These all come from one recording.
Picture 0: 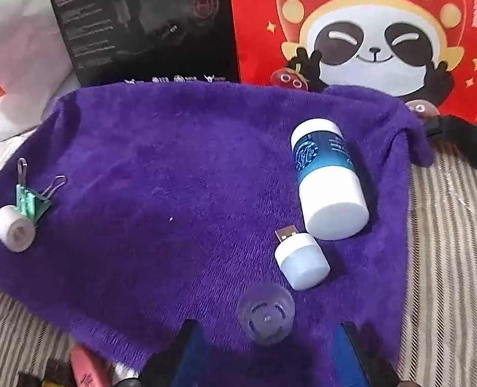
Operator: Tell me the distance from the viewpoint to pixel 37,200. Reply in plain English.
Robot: Relative to the camera, pixel 37,200 sits at a depth of 0.217 m.
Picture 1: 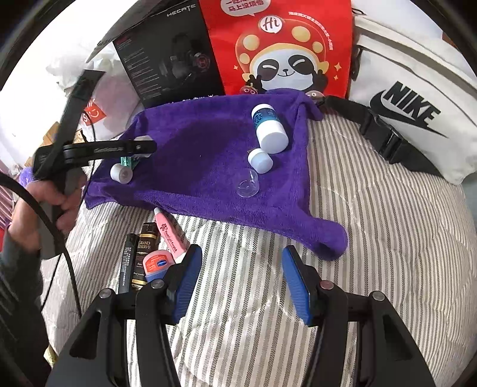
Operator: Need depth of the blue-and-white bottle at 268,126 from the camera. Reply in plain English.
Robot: From the look of it, the blue-and-white bottle at 268,126 is 0.205 m from the camera.
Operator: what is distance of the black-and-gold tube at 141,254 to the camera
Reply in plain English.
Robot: From where the picture was taken, the black-and-gold tube at 141,254 is about 0.179 m away.
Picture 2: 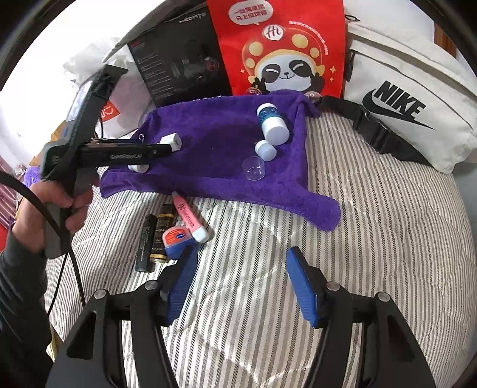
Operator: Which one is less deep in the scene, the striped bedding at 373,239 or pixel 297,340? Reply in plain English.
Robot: In the depth comparison of the striped bedding at 373,239 and pixel 297,340, the closer one is pixel 297,340.
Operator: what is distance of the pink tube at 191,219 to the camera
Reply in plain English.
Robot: The pink tube at 191,219 has a depth from the camera of 0.211 m.
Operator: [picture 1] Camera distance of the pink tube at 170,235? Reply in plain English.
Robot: The distance from the camera to the pink tube at 170,235 is 0.184 m.
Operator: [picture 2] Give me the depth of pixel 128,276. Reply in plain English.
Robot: The z-distance from the camera to pixel 128,276 is 0.196 m.
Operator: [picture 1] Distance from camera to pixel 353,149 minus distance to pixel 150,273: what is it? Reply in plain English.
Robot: With pixel 150,273 set to zero depth, pixel 353,149 sits at 0.064 m.
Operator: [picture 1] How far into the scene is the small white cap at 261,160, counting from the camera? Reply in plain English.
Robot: Measured from the camera, the small white cap at 261,160 is 0.197 m away.
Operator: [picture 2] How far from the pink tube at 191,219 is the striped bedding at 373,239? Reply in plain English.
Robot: distance from the striped bedding at 373,239 to the pink tube at 191,219 is roughly 0.213 m
